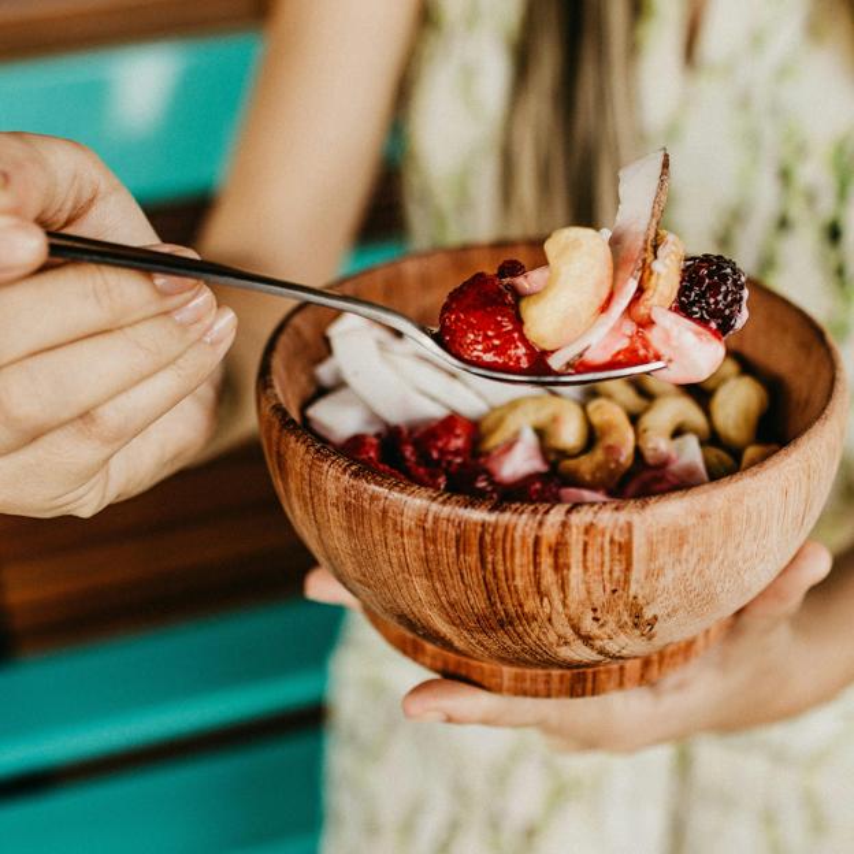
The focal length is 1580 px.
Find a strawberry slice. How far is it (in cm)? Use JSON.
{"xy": [486, 326], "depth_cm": 37.8}
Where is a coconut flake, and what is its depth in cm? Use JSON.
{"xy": [627, 247], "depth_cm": 37.0}
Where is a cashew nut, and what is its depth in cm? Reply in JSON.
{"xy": [541, 419], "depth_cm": 40.9}
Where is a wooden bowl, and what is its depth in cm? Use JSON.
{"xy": [550, 552], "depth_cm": 34.1}
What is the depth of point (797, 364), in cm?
41.0
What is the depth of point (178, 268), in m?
0.346
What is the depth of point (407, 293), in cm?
44.3
